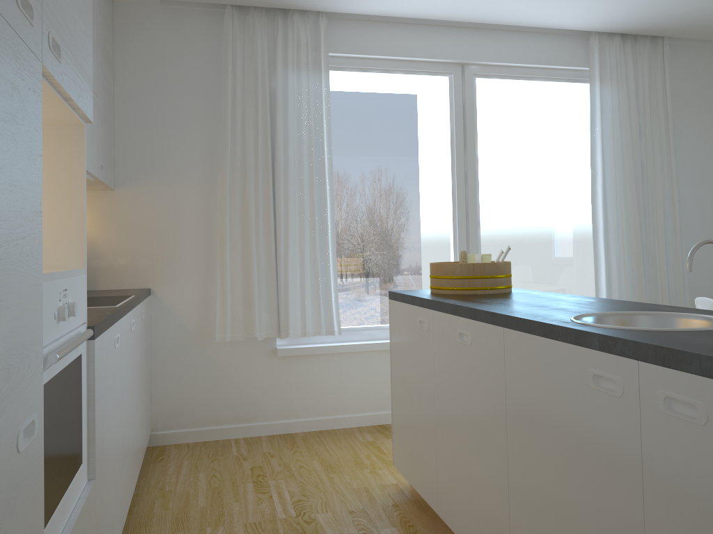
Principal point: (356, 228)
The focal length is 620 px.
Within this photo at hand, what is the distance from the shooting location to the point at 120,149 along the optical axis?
12.3 feet

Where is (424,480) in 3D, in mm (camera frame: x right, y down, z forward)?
(285, 1061, 2583)

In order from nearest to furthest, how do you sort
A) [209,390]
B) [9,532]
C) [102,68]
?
[9,532] → [102,68] → [209,390]

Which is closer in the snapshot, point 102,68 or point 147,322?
point 102,68

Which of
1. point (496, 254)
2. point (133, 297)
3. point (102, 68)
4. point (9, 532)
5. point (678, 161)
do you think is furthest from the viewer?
point (678, 161)

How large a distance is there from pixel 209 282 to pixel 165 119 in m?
1.05

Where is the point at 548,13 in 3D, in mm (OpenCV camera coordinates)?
(1278, -1431, 4105)

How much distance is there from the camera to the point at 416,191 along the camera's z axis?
4.29 m

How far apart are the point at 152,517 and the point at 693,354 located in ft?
7.90

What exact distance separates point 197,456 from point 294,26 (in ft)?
8.81

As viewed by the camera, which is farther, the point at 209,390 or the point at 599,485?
the point at 209,390

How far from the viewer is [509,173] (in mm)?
4469

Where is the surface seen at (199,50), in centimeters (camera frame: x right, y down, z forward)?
(-99, -112, 388)

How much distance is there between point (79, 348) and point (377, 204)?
2.73 m

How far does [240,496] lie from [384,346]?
143cm

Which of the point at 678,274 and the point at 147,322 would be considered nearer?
the point at 147,322

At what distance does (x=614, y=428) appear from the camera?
54.3 inches

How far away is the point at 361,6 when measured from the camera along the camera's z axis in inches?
154

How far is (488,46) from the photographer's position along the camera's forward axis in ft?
14.3

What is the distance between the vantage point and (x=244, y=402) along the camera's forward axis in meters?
3.86

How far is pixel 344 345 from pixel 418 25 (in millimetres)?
2233

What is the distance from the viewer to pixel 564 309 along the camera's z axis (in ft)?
6.54

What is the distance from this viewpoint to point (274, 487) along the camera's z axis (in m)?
3.03
